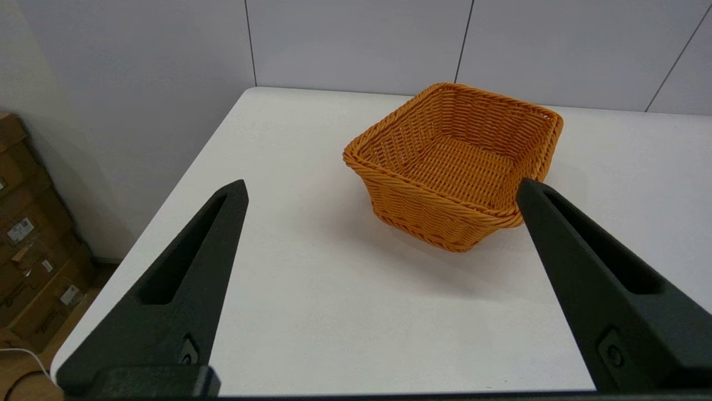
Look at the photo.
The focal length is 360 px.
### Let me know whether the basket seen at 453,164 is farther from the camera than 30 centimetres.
Yes.

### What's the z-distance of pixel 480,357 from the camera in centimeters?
30.9 centimetres.

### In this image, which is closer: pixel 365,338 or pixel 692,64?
Pixel 365,338.

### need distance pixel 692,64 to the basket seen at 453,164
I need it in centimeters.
56.1 centimetres.

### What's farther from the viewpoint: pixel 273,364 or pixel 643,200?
Pixel 643,200.

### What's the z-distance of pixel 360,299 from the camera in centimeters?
34.3 centimetres.

